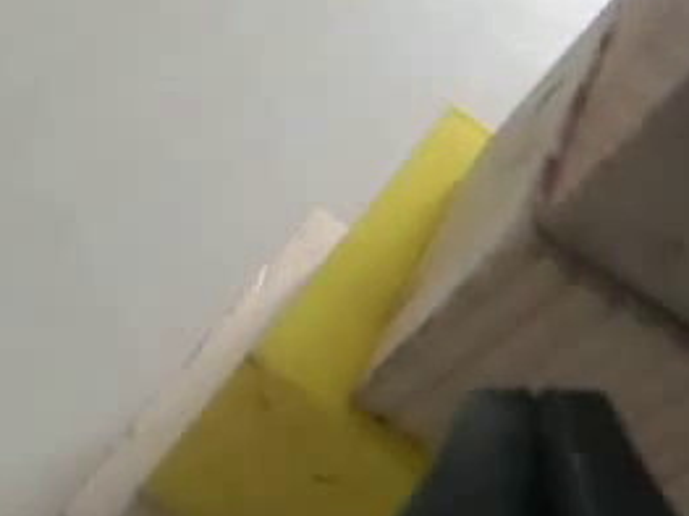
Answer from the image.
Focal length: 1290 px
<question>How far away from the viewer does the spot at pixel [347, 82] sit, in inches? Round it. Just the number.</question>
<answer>15</answer>
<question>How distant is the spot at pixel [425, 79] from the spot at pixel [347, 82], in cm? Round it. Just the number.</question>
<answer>3</answer>
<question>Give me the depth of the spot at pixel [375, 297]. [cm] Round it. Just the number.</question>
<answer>19</answer>
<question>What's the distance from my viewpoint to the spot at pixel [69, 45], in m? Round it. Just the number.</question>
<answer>0.35</answer>
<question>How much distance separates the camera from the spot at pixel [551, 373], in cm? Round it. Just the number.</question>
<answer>15</answer>
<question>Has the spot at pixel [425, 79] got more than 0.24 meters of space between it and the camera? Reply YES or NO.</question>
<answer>YES</answer>
